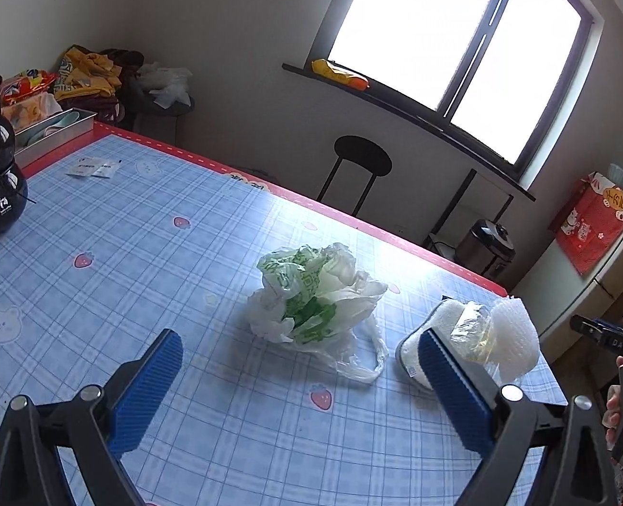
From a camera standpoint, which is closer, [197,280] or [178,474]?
[178,474]

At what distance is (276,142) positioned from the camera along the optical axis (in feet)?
4.14

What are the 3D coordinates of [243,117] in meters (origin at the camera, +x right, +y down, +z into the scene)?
(-0.297, -0.597, 1.179)

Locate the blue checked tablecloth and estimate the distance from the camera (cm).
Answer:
(134, 250), 33.5 cm

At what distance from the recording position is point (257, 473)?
20.3 cm

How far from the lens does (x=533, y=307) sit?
4.788ft

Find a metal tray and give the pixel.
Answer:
[57,128]

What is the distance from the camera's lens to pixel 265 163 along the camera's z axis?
52.10 inches

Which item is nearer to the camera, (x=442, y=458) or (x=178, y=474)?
(x=178, y=474)

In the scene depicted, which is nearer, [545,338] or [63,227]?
[63,227]

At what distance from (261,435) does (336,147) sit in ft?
3.63

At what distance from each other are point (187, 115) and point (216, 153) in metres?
0.23

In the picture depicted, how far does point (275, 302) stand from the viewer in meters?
0.28

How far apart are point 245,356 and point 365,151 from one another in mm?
1017

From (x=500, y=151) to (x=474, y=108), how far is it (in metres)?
0.35

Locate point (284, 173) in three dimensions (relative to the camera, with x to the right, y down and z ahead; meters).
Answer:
(-0.124, -0.377, 1.359)

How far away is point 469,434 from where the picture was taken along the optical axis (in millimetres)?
64

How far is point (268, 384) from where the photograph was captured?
0.28m

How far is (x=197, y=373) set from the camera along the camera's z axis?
0.842 ft
